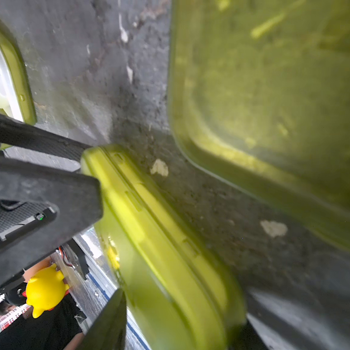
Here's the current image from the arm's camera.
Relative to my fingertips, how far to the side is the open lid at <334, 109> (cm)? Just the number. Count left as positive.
-3.2

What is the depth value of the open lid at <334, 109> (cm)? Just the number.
4.2

